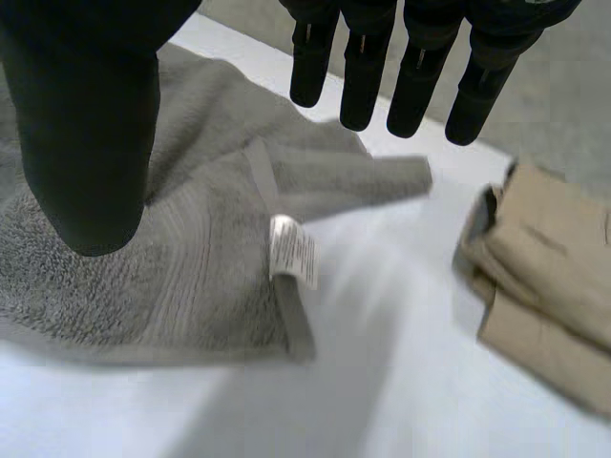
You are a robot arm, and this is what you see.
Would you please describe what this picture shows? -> A black robotic hand is held above a white surface on which a rumpled grey towel with a white tag and a folded tan cloth are lying.
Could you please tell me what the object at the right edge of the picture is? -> A folded tan cloth
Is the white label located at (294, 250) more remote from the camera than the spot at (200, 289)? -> Yep.
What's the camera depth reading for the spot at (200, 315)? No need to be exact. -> ~0.21 meters.
